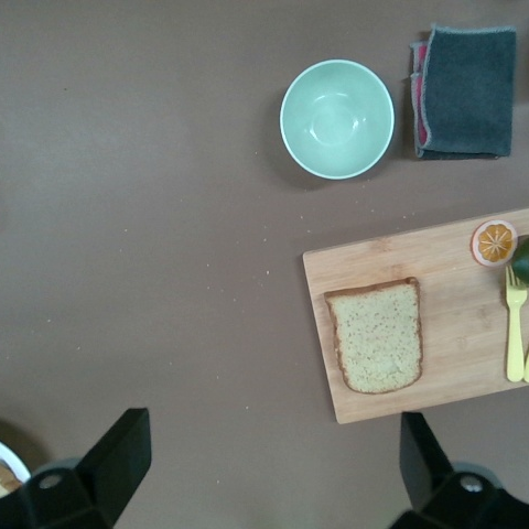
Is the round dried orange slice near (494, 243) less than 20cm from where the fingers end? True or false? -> false
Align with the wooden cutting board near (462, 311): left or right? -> To grasp the wooden cutting board near (462, 311), the jaws have to slide right.
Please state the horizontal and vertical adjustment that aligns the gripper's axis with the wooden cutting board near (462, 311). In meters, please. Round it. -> To line the gripper up with the wooden cutting board near (462, 311) in its own frame, it should move 0.21m right and 0.04m down.
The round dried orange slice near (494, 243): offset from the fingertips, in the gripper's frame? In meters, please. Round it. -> Measured from the fingertips in the gripper frame, the round dried orange slice near (494, 243) lies 0.24m right, 0.05m up and 0.36m forward.
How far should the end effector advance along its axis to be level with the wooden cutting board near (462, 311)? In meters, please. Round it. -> In the gripper's forward direction, the gap from the tips to the wooden cutting board near (462, 311) measures 0.37m.
